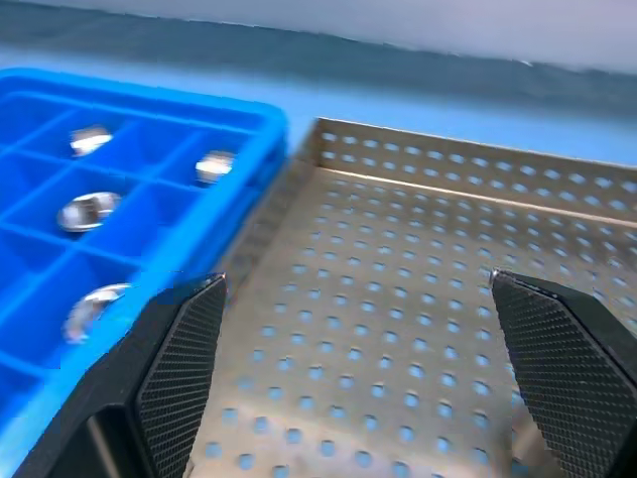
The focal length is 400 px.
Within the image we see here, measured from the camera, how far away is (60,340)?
7.76 inches

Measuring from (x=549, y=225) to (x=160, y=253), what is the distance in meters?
0.260

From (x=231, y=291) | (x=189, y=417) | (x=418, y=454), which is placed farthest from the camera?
(x=231, y=291)

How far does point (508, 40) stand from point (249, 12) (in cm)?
32.2

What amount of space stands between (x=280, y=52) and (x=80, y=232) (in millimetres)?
336

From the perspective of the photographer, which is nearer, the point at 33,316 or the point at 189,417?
the point at 189,417

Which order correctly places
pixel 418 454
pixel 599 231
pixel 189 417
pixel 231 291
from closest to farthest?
pixel 189 417, pixel 418 454, pixel 231 291, pixel 599 231

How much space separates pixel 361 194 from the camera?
304 millimetres

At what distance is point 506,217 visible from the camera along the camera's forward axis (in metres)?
0.291

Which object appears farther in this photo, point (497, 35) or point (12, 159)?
point (497, 35)

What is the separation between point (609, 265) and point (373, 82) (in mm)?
285

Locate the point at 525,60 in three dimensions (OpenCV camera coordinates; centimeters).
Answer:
(24.2, -20.9, 46.4)

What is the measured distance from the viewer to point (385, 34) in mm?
491

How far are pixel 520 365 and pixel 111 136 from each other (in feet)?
0.921

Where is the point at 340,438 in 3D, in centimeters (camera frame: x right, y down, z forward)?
(1.0, 9.1, 18.1)

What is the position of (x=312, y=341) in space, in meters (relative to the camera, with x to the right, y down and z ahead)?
(-0.003, 0.055, 0.215)

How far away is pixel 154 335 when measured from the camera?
2.74 inches

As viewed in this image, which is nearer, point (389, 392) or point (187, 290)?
point (187, 290)

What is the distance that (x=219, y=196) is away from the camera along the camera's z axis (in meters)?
0.209

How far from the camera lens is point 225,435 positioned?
178 millimetres

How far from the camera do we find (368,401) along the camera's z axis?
0.634 feet

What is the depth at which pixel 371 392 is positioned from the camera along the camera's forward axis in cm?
19.7

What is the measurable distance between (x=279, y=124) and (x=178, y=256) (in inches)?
5.03
